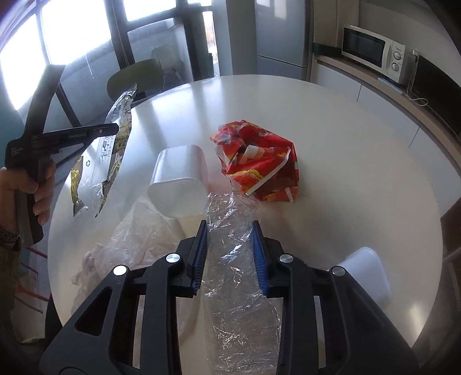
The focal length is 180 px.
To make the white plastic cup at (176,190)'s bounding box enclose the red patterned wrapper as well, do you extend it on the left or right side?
right

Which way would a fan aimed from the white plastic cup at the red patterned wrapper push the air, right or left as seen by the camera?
right

